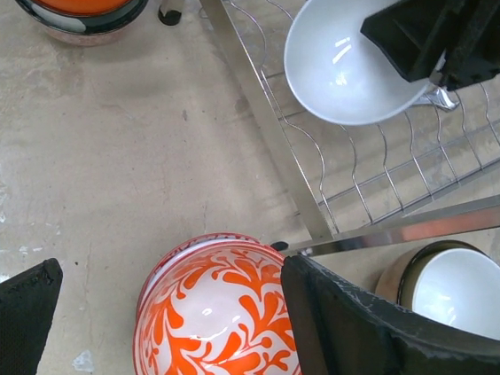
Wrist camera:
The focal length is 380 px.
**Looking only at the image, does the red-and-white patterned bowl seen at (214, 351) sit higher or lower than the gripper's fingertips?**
In the image, the red-and-white patterned bowl seen at (214, 351) appears lower than the gripper's fingertips.

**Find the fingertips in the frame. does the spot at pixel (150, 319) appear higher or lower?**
In the frame, the spot at pixel (150, 319) appears lower than the fingertips.

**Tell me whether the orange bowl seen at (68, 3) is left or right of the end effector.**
Confirmed: left.

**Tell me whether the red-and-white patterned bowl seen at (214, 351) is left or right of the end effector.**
Confirmed: right.

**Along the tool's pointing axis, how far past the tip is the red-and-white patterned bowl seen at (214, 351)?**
That'd be 1.8 cm.

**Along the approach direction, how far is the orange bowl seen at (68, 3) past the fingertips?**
19.2 cm in the pointing direction.

